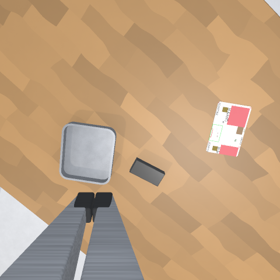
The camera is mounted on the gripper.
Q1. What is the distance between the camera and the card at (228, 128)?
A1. 41 cm

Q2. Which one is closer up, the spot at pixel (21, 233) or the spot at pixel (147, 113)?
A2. the spot at pixel (147, 113)

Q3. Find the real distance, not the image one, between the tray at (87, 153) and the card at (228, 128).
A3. 24 cm

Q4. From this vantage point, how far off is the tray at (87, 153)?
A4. 42 cm

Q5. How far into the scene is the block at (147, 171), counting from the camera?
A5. 41 cm

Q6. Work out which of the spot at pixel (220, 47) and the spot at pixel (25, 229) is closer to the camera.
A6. the spot at pixel (220, 47)

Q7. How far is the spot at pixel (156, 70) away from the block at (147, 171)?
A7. 17 cm

